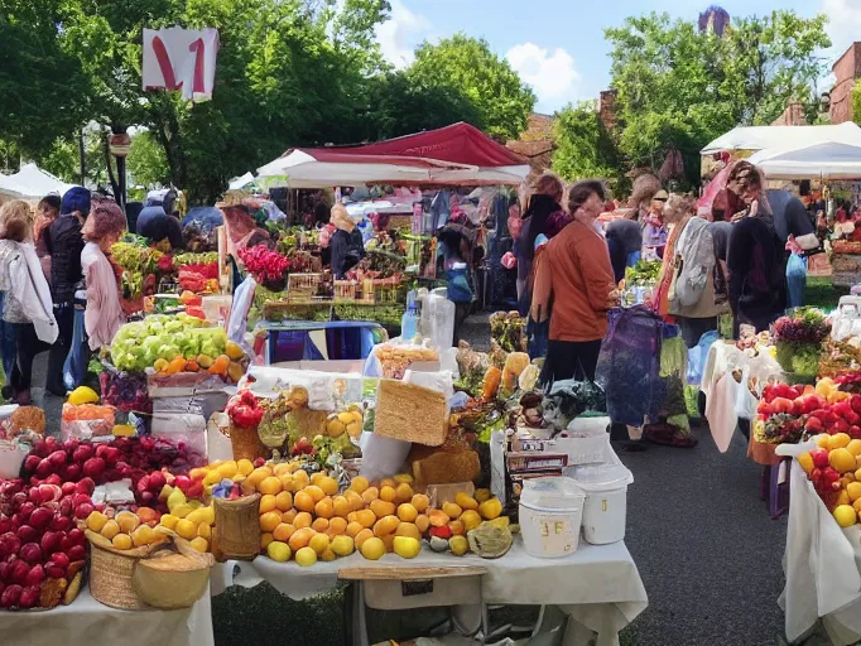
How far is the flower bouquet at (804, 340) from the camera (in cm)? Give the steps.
Opposite edges: (802, 307), (802, 383)
Real size ≈ 38.4 cm
Apparent size = 383 - 307 = 76 px
Focal length ≈ 1060 px
Distance from the camera = focal length × real size / apparent size = 1060 × 38.4 / 76 = 535.6 cm
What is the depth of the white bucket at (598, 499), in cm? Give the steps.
Opposite edges: (600, 464), (600, 545)
Real size ≈ 26.0 cm
Apparent size = 545 - 464 = 81 px
Distance from the camera = focal length × real size / apparent size = 1060 × 26.0 / 81 = 340.2 cm
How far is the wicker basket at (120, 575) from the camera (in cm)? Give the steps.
Opposite edges: (87, 541), (168, 541)
Real size ≈ 23.2 cm
Apparent size = 168 - 87 = 81 px
Distance from the camera = focal length × real size / apparent size = 1060 × 23.2 / 81 = 303.6 cm
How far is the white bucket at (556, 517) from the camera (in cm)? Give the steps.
Opposite edges: (551, 476), (551, 559)
Real size ≈ 25.5 cm
Apparent size = 559 - 476 = 83 px
Distance from the camera = focal length × real size / apparent size = 1060 × 25.5 / 83 = 325.7 cm
